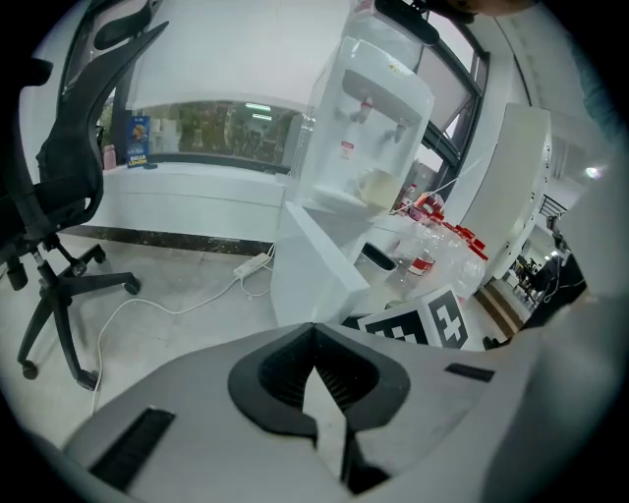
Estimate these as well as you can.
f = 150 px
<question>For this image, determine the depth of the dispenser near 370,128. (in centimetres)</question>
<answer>roughly 30.7 cm</answer>
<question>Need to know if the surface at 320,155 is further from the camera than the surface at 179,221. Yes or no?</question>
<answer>no</answer>
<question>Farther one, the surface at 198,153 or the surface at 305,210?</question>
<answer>the surface at 198,153</answer>
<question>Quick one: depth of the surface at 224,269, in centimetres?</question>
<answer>roughly 63.7 cm</answer>
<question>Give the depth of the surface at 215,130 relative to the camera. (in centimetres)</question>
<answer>roughly 65.0 cm</answer>
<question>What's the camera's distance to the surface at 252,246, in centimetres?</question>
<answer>roughly 73.9 cm</answer>
